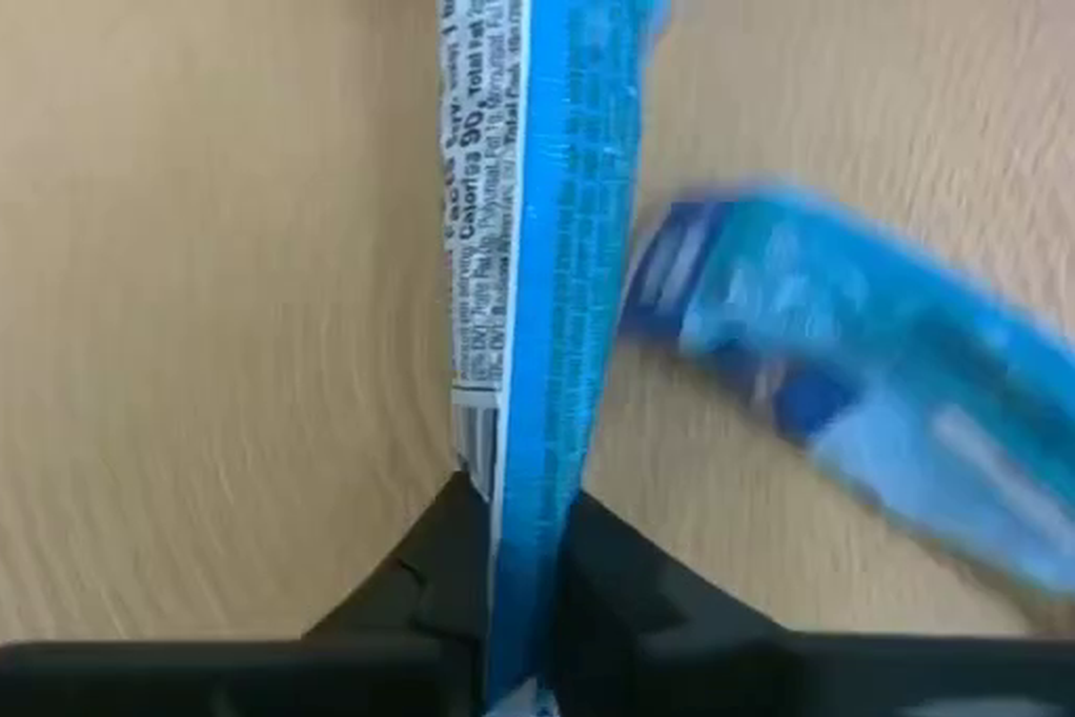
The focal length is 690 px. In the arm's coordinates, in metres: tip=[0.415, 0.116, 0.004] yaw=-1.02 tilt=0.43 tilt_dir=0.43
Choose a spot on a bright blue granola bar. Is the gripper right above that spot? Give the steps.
Bright blue granola bar: at (545, 253)
Spot straight below the gripper: (492, 493)
Gap right in the picture ≈ 0.000 m
Gap up in the picture ≈ 0.032 m
Picture right, in the arm's axes = (cos(yaw), sin(yaw)) = (cos(-1.02), sin(-1.02)) = (0.523, -0.852)
Picture up, in the arm's axes = (-sin(yaw), cos(yaw)) = (0.852, 0.523)
Move = gap right × picture right + gap up × picture up = 0.000 × (0.523, -0.852) + 0.032 × (0.852, 0.523) = (0.027, 0.017) m
Target = tip + move = (0.415, 0.116) + (0.027, 0.017) = (0.442, 0.133) m
Distance to move = √(0.027² + 0.017²) = 0.032 m
Lined up (within 0.02 m)? 0.032 ≥ 0.02, so no
